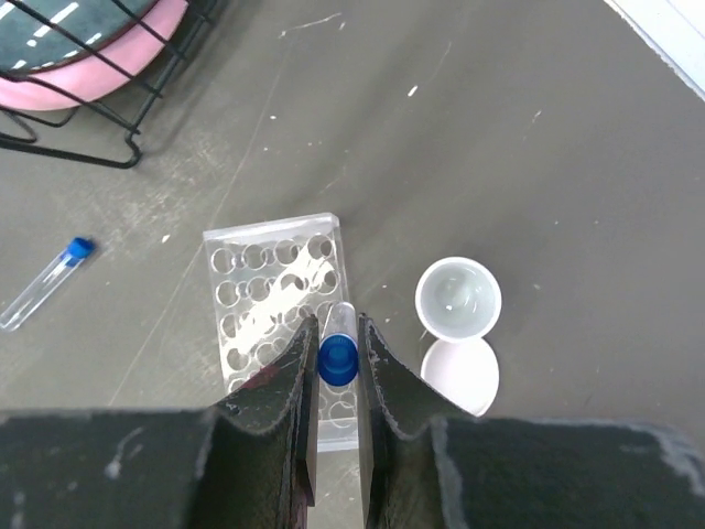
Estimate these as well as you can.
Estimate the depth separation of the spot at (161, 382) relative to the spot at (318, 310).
0.040 m.
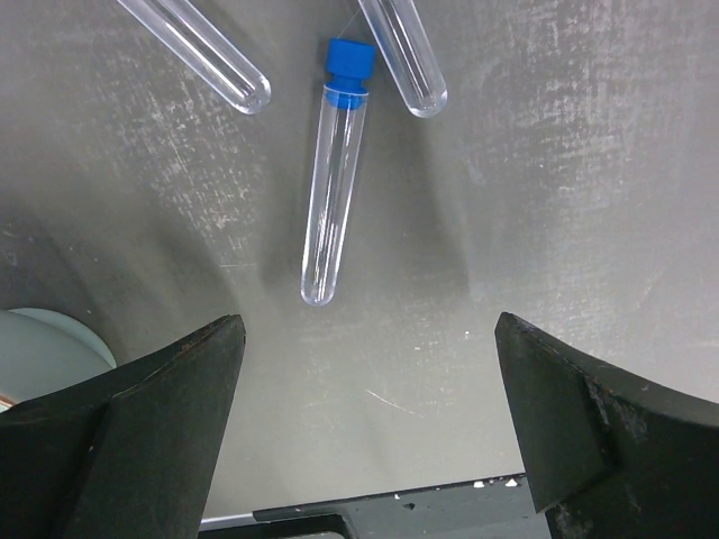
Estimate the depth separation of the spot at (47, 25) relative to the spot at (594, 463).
0.037 m.
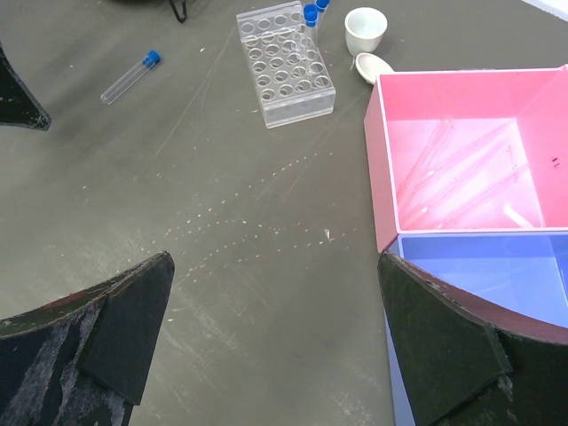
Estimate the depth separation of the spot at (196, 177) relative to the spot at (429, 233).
0.104 m.
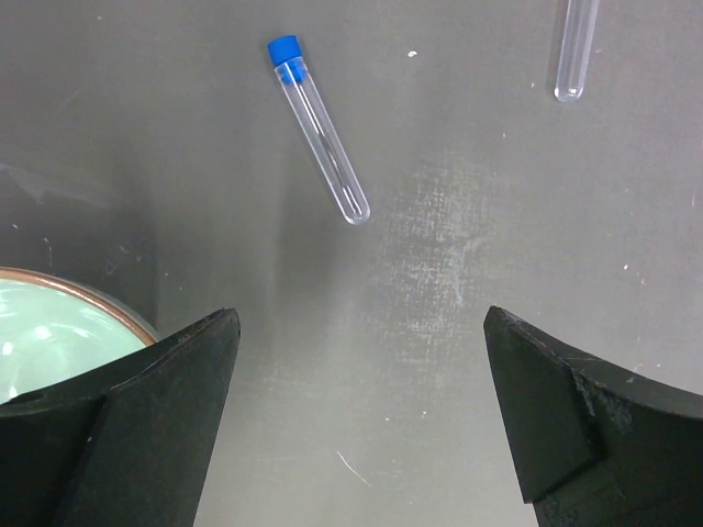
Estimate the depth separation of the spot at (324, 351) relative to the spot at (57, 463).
0.156 m.
